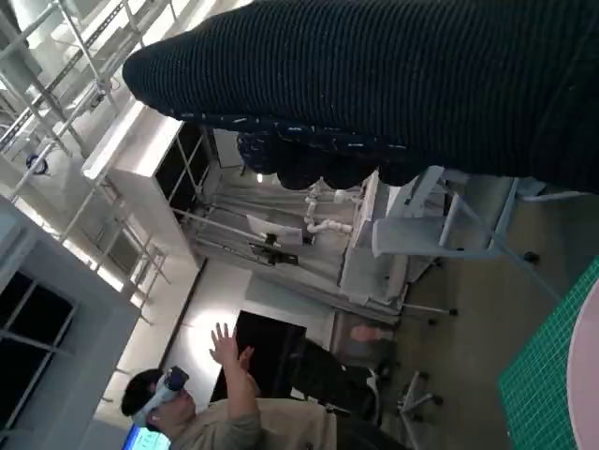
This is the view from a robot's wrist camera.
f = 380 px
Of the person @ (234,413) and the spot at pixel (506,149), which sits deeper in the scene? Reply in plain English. I'd go with the person @ (234,413).
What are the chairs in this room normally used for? They are used for sitting on.
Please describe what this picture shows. A sideways view of a lab or workshop with a dark covered hand reaching across the top, a person in a headset with a hand raised, some chairs, and a green mat at the edge.
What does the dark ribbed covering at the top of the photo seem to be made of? Knitted or ribbed fabric
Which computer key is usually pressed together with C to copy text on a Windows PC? The Ctrl key
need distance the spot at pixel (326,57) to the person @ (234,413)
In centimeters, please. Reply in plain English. It comes to 109.0 centimeters.
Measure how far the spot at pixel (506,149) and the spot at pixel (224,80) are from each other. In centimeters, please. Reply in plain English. approx 6.0 centimeters
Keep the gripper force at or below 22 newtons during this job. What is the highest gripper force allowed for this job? 22 newtons
